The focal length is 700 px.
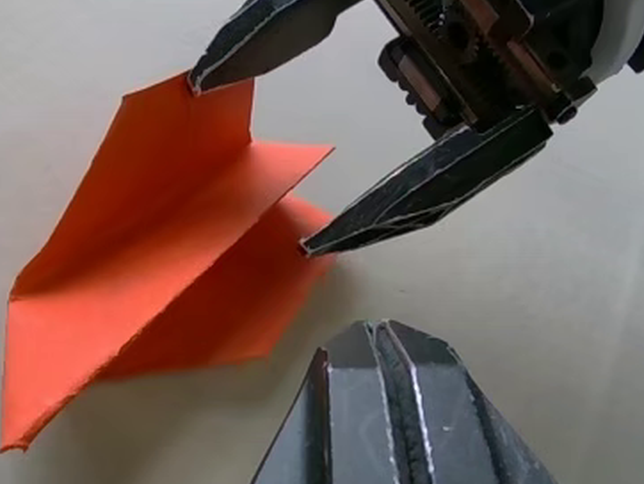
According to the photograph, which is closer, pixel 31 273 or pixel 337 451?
pixel 337 451

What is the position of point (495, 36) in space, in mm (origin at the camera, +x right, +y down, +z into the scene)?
(46, -55, 192)

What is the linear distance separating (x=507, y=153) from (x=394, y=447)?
140 mm

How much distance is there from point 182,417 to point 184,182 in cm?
7.2

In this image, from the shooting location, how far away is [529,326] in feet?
0.96

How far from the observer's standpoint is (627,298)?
338mm

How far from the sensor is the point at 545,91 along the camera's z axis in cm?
19.1

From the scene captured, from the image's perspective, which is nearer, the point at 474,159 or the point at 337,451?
the point at 337,451

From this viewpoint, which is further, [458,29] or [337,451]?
[458,29]

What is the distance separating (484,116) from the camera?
20.2cm

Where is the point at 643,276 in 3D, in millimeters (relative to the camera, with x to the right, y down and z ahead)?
(165, 18, 358)

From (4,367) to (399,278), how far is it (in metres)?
0.15

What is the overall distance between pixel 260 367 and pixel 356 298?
0.05 meters

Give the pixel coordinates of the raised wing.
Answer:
[152, 182]

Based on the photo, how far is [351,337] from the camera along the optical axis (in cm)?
8.6

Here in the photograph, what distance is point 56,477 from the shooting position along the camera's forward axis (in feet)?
0.56

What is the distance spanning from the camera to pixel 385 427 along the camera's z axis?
6.8 cm

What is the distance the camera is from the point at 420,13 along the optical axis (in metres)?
0.21
